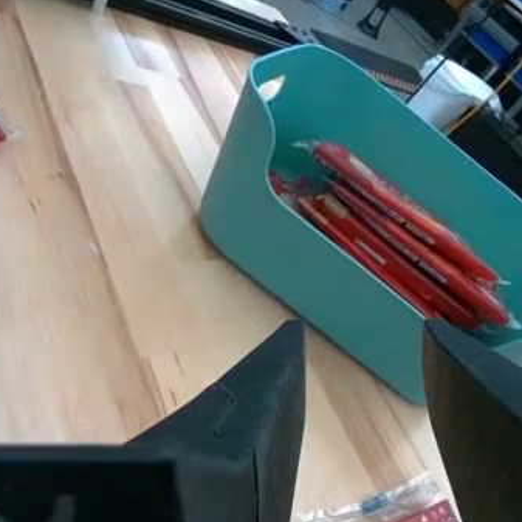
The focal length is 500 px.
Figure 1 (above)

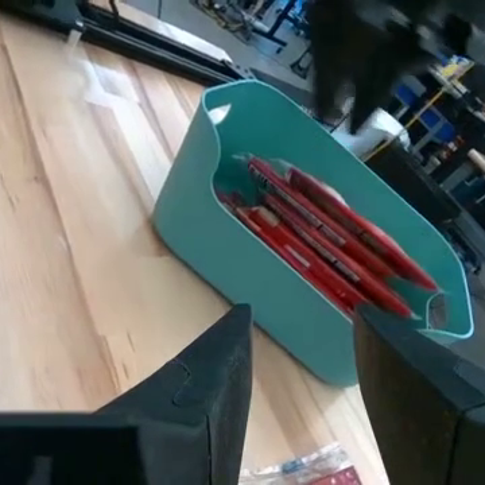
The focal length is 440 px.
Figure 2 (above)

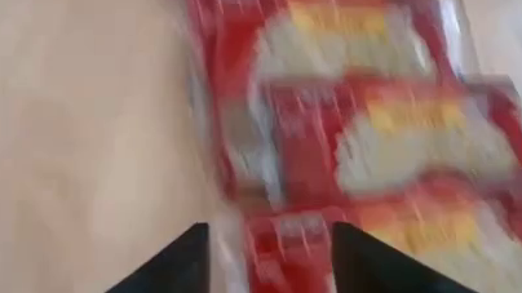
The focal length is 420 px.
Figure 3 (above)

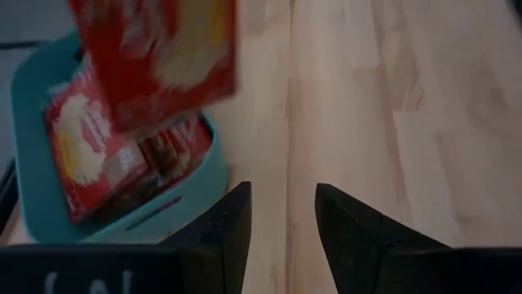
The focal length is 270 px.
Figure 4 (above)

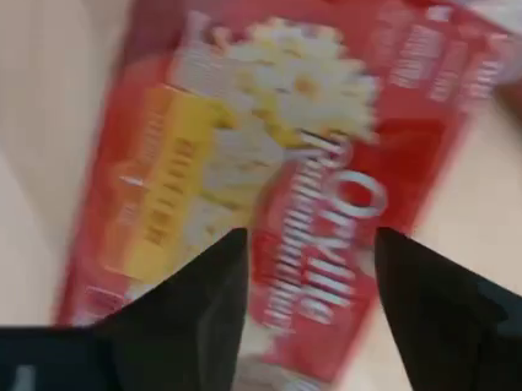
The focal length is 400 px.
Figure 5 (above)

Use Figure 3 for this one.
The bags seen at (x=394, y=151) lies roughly 11.2cm from the fingertips.
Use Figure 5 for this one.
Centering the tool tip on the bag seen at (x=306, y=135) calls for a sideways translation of 0.3cm to the left.
